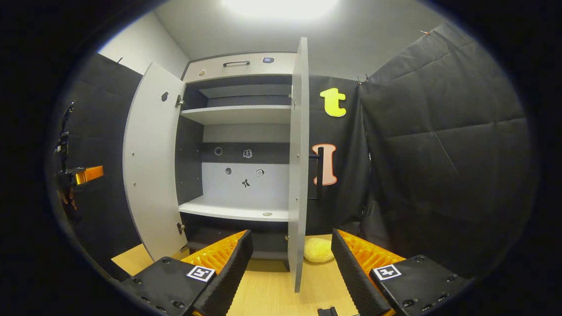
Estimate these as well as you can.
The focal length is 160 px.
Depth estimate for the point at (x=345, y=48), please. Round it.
It's roughly 107 centimeters from the lens.
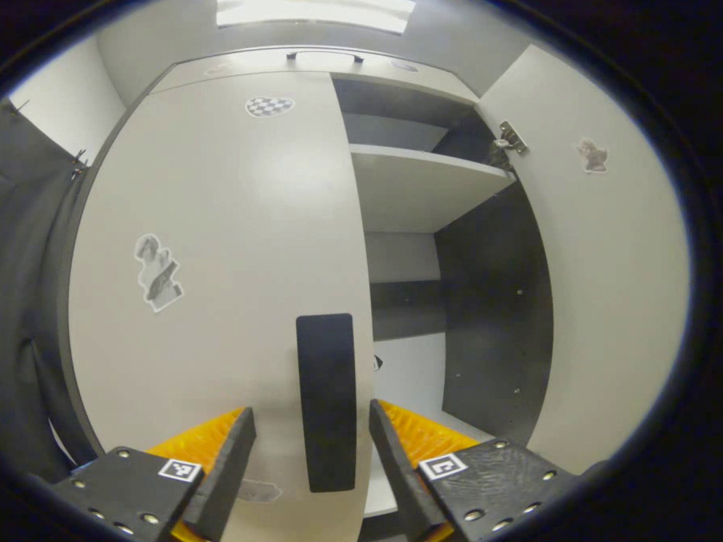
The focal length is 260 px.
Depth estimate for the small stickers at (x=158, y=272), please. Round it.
It's roughly 13 centimeters from the lens.
